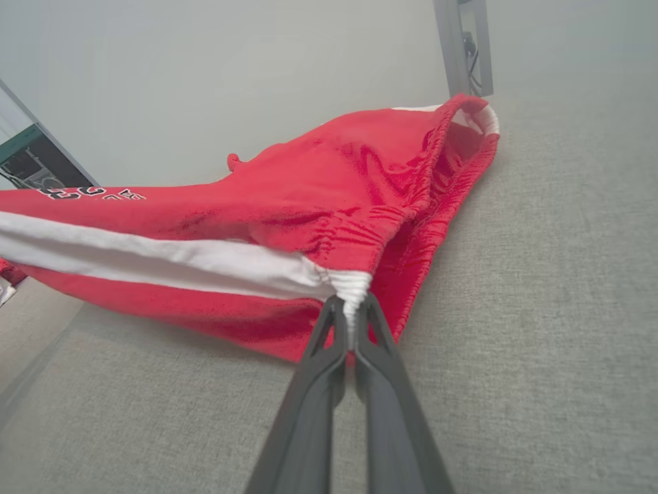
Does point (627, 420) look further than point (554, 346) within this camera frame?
No

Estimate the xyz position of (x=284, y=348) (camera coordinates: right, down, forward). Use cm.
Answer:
(-2.0, 4.5, 14.6)

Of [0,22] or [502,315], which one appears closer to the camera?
[502,315]

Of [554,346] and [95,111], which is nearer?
[554,346]

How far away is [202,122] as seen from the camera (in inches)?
30.46

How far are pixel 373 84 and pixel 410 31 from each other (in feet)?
0.326

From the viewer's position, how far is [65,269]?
0.570ft

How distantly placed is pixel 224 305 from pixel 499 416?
114mm

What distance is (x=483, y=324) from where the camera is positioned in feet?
0.441

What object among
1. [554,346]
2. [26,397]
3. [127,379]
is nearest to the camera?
[554,346]

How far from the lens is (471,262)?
6.33 inches

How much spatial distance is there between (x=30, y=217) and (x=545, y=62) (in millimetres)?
660

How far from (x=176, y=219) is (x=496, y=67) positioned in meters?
0.598

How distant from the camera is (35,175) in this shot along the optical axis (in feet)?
4.855

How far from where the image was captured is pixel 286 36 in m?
0.610

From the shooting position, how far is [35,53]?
2.515 feet

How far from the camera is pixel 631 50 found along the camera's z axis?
473mm

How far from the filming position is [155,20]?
2.144 feet

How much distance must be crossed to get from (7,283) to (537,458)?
565mm

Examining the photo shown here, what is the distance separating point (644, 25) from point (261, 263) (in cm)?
64.9

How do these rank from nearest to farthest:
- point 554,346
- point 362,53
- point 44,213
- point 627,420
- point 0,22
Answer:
point 627,420, point 554,346, point 44,213, point 362,53, point 0,22

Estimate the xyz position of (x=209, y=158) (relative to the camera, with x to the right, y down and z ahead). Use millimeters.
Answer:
(-285, -210, 837)

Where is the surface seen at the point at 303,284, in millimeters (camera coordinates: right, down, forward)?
(-9, 13, 118)
